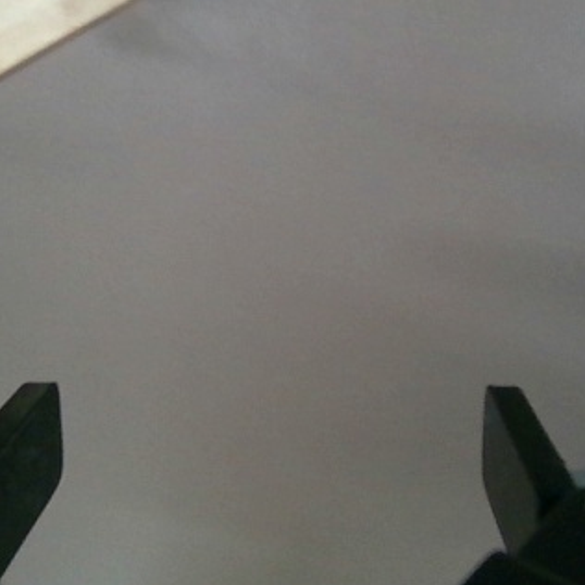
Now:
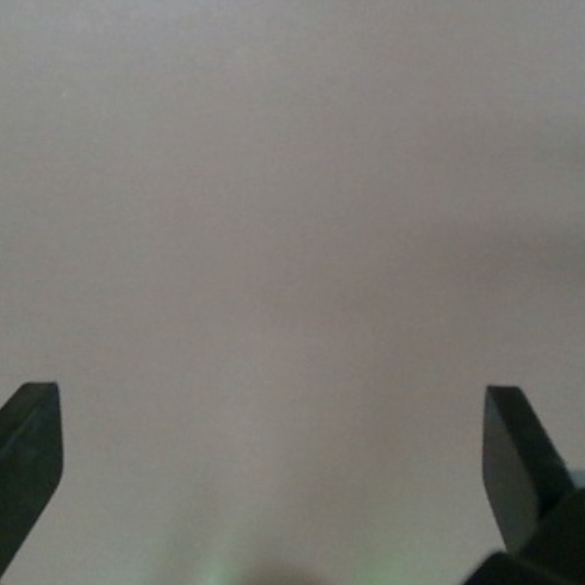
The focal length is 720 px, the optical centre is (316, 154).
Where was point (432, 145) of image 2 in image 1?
[379, 339]
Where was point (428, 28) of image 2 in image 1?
[399, 211]
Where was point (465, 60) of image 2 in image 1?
[434, 254]
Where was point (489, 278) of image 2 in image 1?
[416, 497]
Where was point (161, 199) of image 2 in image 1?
[66, 334]
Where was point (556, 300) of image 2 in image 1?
[486, 536]
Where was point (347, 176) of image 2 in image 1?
[277, 354]
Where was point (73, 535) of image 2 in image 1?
out of view
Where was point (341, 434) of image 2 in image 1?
out of view
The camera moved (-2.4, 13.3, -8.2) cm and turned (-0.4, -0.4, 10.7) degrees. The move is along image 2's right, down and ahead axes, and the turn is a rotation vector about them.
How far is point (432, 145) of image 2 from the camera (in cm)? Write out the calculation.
In image 1: (379, 339)
Lens distortion: small
With the camera's turn undone = (379, 339) rotated by (0.4, 0.4, -10.7) degrees = (417, 318)
Shift in y = 318 − 145 = 173 px
Pixels from centre = 318 − 154 = 164 px
Depth = (focal length × move down − pixels from centre × move ahead) ÷ shift = (720 × 13.3 − 164 × (-8.2)) ÷ 173 = (9576 − (-1344.8)) ÷ 173 = 10920.8 ÷ 173 = 63.1 cm
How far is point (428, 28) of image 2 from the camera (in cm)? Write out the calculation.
In image 1: (399, 211)
Lens distortion: small
With the camera's turn undone = (399, 211) rotated by (0.4, 0.4, -10.7) degrees = (413, 189)
Shift in y = 189 − 28 = 161 px
Pixels from centre = 189 − 154 = 35 px
Depth = (focal length × move down − pixels from centre × move ahead) ÷ shift = (720 × 13.3 − 35 × (-8.2)) ÷ 161 = (9576 − (-287)) ÷ 161 = 9863 ÷ 161 = 61.3 cm
